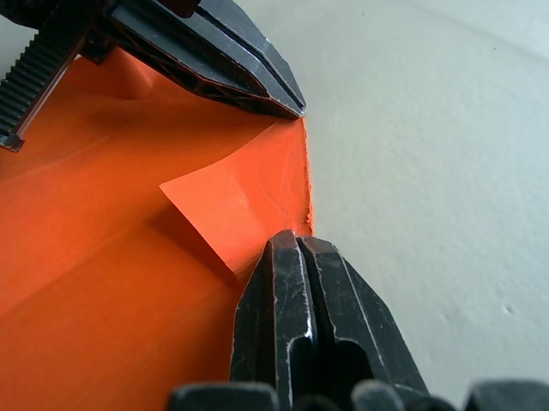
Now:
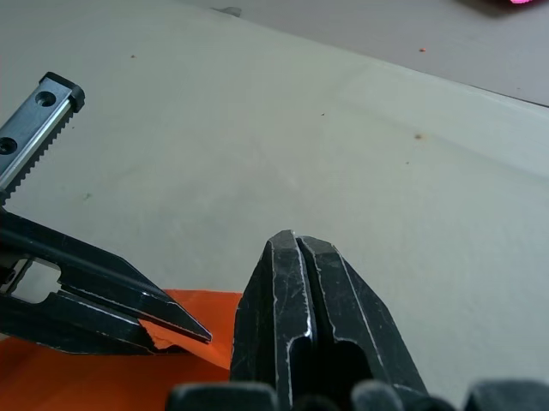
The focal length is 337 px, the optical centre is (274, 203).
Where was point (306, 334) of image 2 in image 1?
on the gripper
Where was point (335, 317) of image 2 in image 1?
on the gripper
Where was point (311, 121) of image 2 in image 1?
out of view
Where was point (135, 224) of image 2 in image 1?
hidden
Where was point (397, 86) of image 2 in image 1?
out of view
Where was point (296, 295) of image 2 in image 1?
on the gripper
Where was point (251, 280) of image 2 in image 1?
on the gripper
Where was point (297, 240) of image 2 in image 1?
on the gripper
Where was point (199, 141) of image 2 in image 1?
out of view
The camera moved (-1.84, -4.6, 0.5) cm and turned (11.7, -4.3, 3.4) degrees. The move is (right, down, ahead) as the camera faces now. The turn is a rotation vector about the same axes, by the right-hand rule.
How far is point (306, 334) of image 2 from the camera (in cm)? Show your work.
Same point in image 1: it moves with the camera, so can't triangulate
Depth ≈ 5.9 cm
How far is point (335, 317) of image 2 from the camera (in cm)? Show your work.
Same point in image 1: it moves with the camera, so can't triangulate
Depth ≈ 6.2 cm
